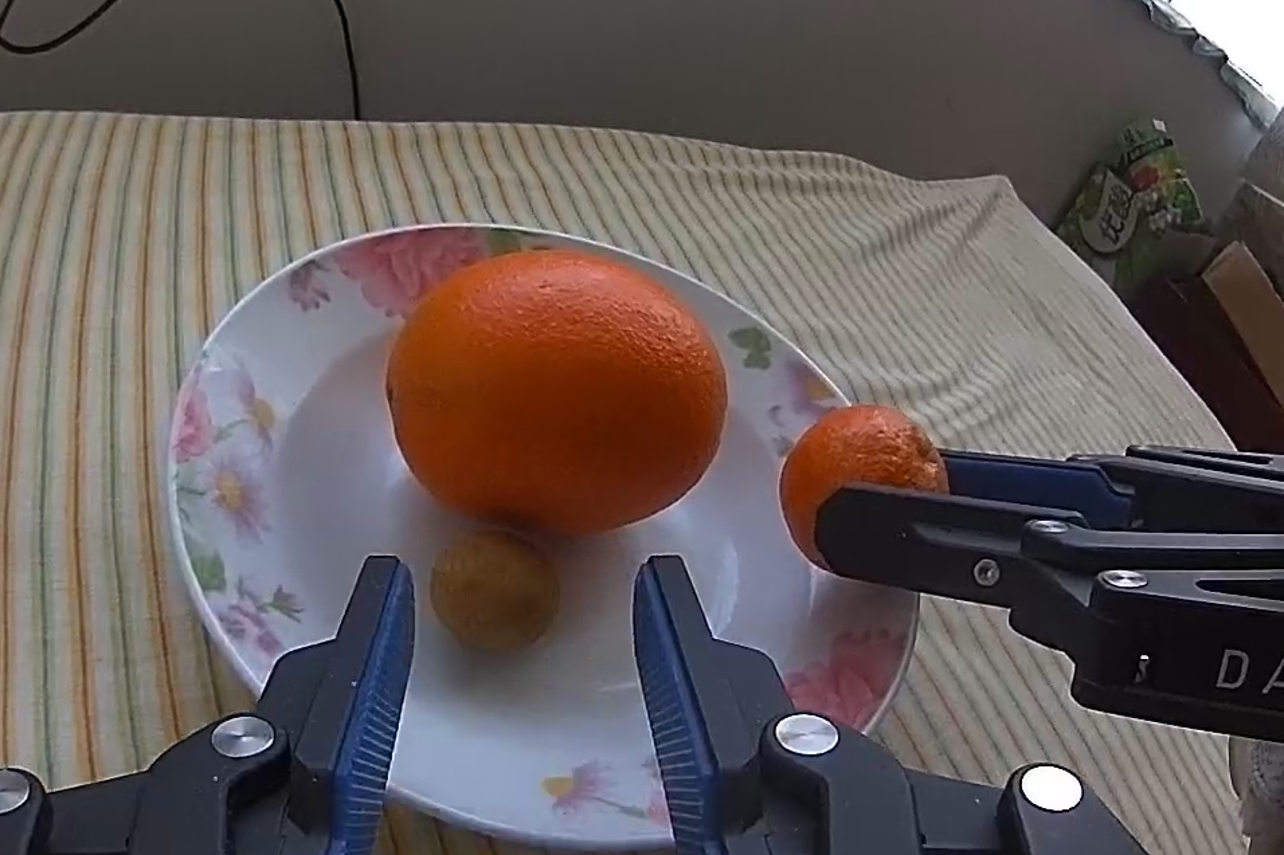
Q1. Based on real dimensions, which is larger, the big orange at (558, 392) or the brown round kiwi-like fruit at (490, 587)?
A1. The big orange

Q2. So if the big orange at (558, 392) were to go to where the brown round kiwi-like fruit at (490, 587) is, what's that move in the camera's left/right, up/down and forward/back? Report lengths in inches.
A2. Left by 0.5 in / down by 1.6 in / forward by 0.0 in

